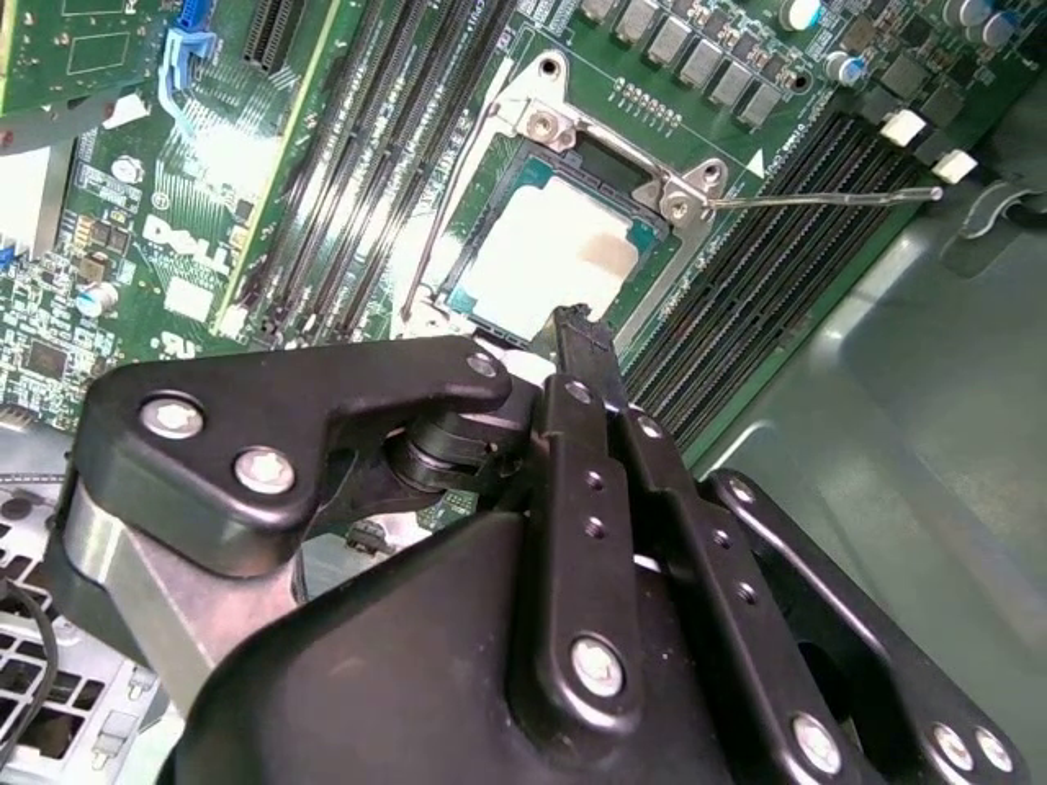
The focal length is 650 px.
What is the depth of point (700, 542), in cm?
9.1
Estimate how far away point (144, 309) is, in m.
0.207
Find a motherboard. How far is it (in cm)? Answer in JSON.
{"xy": [306, 172], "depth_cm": 18.3}
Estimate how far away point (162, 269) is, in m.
0.200
